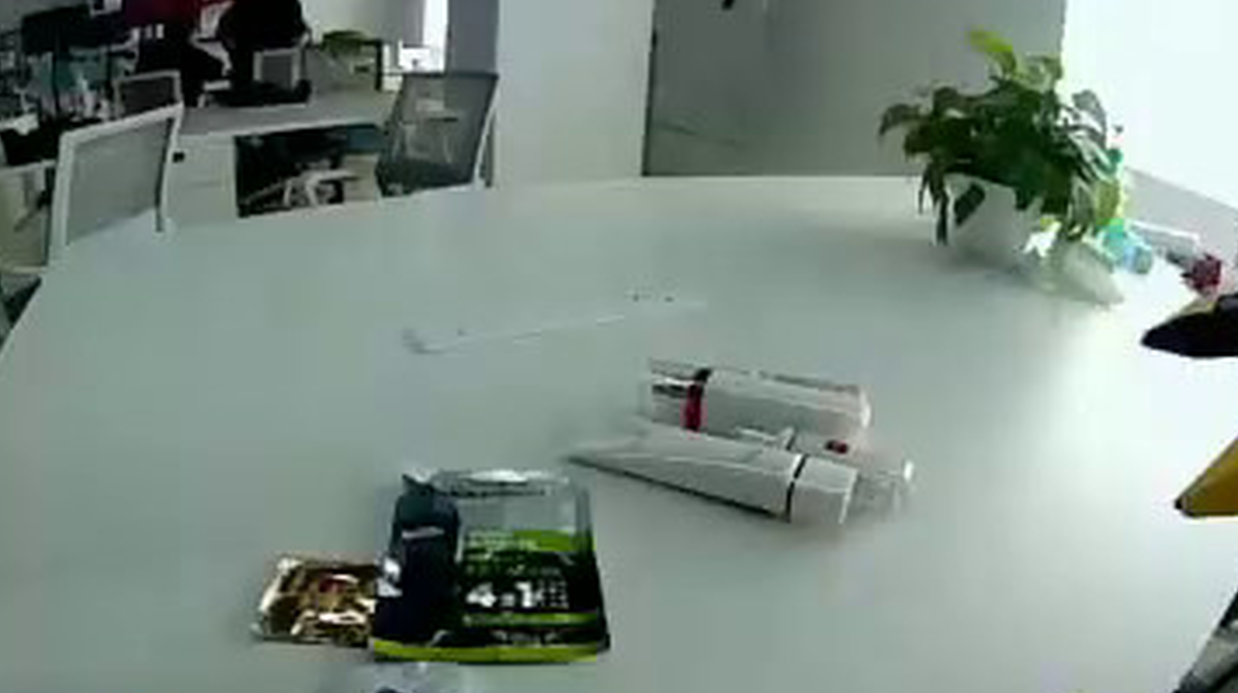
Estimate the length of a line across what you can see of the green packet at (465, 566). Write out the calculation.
Actual size ≈ 11.5 cm
Edge pixels: (383, 566), (594, 566)
Apparent size = 594 − 383 = 211 px
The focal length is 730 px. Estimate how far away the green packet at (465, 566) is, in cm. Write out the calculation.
Depth = focal length × actual size ÷ apparent size = 730 × 11.5 ÷ 211 = 39.8 cm
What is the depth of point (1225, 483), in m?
0.173
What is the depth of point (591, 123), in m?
3.013
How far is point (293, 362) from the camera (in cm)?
59.2
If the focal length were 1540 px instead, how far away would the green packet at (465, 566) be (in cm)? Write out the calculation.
Depth = focal length × actual size ÷ apparent size = 1540 × 11.5 ÷ 211 = 83.9 cm
